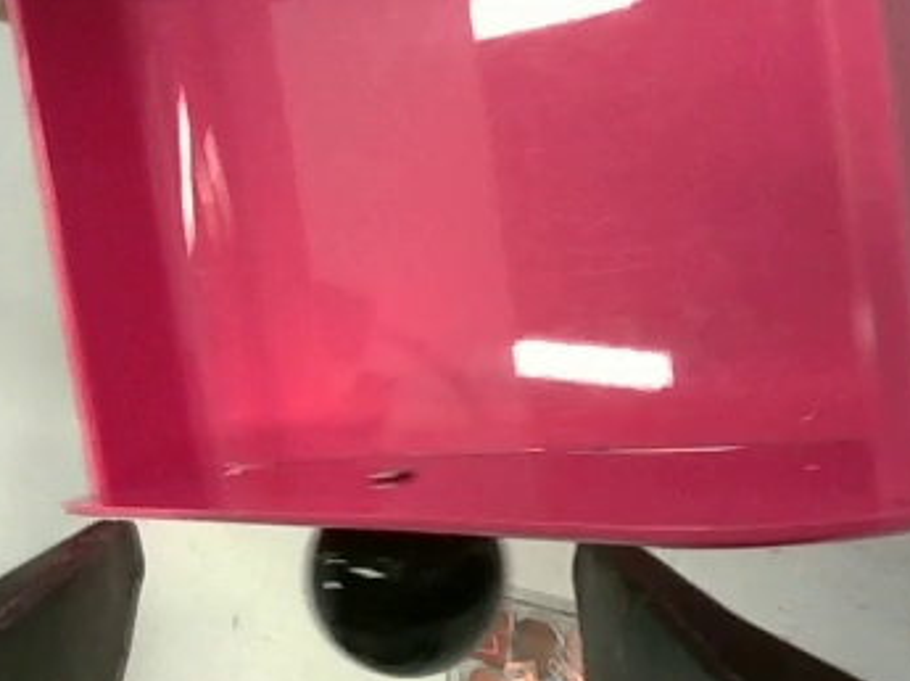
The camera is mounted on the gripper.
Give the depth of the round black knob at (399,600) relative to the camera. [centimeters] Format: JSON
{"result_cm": 15.9}
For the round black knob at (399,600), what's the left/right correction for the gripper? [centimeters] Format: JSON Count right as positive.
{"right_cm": 0.6}
